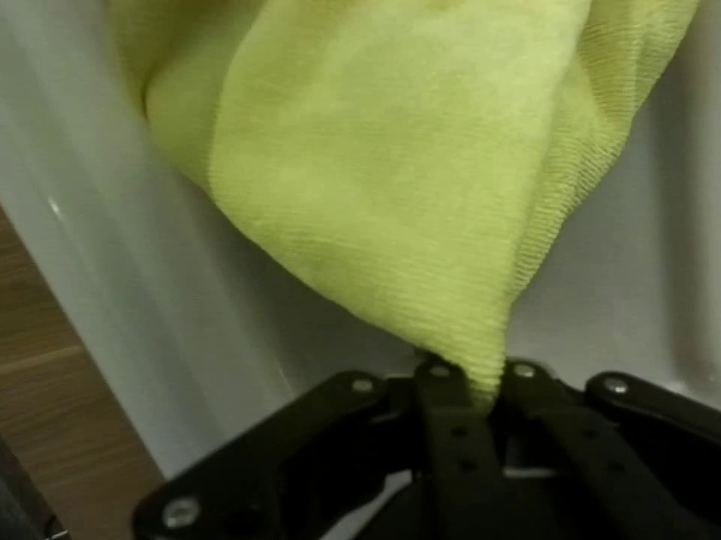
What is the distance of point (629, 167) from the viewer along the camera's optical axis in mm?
249

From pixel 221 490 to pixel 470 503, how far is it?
0.130ft

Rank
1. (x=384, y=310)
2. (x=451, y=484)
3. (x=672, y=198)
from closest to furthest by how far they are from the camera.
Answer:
1. (x=451, y=484)
2. (x=384, y=310)
3. (x=672, y=198)

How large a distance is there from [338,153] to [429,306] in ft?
0.168

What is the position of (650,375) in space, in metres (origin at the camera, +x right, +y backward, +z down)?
(0.152, -0.291, 0.055)

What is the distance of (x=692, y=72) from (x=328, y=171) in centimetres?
17.5

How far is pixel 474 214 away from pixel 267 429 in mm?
73

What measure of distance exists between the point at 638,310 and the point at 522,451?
0.192m

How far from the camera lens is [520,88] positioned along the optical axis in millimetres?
149

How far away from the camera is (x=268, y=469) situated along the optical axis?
93mm

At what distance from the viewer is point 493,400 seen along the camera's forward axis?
12.9 centimetres

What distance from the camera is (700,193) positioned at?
0.828 feet

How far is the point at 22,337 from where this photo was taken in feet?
1.761

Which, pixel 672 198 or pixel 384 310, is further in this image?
pixel 672 198

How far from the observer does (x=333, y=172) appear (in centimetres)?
15.2

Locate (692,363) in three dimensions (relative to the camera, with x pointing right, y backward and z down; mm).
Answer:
(170, -286, 48)

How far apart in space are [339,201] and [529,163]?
5.0cm

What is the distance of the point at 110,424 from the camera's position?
58.7 cm

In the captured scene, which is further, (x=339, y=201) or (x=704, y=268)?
(x=704, y=268)

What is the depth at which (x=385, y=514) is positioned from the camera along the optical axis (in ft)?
0.288

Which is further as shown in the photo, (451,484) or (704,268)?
(704,268)

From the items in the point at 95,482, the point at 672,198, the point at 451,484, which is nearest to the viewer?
the point at 451,484

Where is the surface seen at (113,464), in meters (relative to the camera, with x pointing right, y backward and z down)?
(-0.276, -0.609, 0.218)
